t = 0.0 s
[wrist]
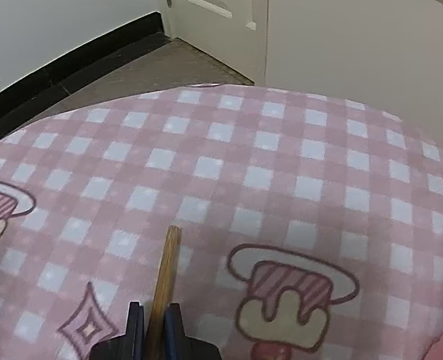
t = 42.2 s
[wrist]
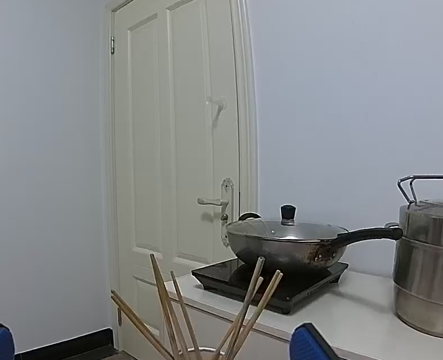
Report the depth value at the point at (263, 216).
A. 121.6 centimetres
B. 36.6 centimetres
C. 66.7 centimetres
A.
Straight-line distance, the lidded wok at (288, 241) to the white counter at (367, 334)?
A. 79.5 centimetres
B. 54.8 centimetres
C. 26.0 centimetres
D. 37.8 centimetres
C.
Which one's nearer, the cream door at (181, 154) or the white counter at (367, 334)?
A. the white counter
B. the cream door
A.
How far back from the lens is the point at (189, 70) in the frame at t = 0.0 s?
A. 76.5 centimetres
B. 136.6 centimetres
B.
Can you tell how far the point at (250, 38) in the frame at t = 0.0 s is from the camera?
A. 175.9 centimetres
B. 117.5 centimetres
B.
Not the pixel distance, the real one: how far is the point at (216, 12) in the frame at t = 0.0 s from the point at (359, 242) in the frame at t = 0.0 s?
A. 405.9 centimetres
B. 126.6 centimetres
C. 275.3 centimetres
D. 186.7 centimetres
B.
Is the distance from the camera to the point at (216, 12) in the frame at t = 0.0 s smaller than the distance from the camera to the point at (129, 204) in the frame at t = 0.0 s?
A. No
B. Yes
A.
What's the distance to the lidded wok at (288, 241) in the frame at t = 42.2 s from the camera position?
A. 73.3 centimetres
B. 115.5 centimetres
A.
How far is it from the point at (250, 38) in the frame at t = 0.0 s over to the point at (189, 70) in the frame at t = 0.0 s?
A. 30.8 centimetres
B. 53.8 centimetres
A.
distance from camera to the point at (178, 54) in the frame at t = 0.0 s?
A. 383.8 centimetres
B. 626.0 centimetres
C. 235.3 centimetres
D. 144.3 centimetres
D.
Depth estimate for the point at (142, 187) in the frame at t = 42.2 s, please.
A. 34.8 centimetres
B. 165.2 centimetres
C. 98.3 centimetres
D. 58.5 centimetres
B.
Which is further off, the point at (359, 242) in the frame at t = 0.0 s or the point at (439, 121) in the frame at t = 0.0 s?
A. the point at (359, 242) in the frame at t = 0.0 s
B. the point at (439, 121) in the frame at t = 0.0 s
B.
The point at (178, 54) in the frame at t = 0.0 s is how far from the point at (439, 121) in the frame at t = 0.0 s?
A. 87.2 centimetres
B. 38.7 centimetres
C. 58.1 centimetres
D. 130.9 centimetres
D.
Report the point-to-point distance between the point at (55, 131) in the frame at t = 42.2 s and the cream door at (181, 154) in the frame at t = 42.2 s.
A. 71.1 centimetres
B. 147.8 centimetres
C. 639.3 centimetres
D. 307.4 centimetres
A.
